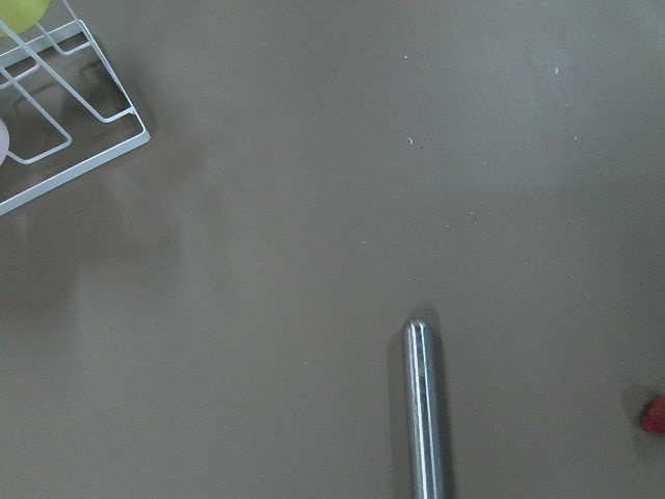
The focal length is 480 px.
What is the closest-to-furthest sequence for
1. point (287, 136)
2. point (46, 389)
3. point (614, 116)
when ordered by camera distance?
point (46, 389) < point (287, 136) < point (614, 116)

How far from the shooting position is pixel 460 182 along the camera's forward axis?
16.72 inches

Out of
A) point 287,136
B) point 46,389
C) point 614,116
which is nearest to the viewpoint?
point 46,389

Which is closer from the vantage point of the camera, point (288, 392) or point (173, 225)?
point (288, 392)

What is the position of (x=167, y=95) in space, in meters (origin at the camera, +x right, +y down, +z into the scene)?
(-0.145, -0.138, 0.425)

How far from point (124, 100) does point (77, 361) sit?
0.727 ft

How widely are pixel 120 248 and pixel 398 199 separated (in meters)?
0.234

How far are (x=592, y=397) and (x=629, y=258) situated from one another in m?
0.125

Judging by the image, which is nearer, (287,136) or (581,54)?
(287,136)

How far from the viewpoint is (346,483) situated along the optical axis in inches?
14.19

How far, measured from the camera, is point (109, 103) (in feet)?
1.372

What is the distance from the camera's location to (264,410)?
36.8 cm

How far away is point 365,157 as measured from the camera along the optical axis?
42.4 centimetres

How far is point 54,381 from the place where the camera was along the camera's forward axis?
0.363m

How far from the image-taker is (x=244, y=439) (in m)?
0.363

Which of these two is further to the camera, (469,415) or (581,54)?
(581,54)

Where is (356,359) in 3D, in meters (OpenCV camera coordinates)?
(0.019, 0.085, 0.383)

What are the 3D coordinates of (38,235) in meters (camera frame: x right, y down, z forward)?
(-0.237, -0.014, 0.389)

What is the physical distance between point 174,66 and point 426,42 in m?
0.234

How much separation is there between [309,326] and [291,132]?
0.170m

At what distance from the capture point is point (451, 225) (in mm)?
415

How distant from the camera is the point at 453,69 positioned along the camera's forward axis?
452 millimetres

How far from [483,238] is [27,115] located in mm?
404
